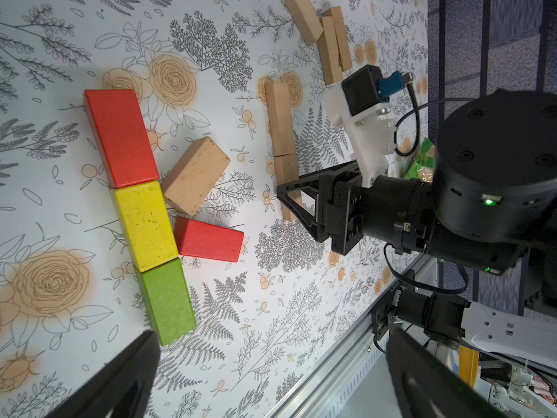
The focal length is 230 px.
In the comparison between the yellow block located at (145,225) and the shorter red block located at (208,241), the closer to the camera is the yellow block.
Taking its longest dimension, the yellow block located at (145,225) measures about 6 cm.
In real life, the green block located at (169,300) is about 6 cm long.
